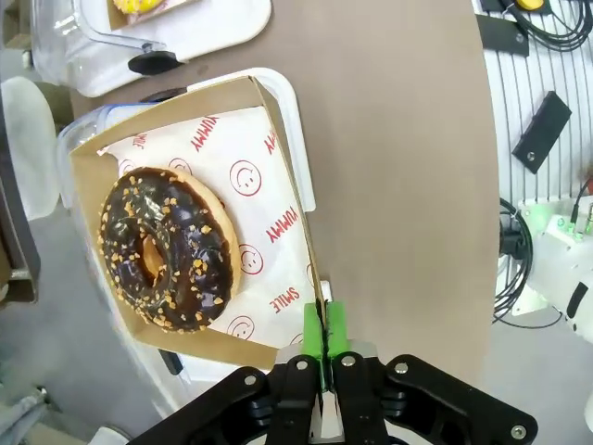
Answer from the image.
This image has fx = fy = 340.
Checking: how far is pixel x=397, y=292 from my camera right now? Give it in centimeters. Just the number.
45.4
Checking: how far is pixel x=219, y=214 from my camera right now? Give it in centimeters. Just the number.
14.8
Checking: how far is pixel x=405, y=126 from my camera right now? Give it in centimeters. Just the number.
38.1
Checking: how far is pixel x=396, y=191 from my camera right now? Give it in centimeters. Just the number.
40.9
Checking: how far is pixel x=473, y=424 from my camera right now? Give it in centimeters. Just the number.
7.0
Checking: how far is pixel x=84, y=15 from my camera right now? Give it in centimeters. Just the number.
35.3
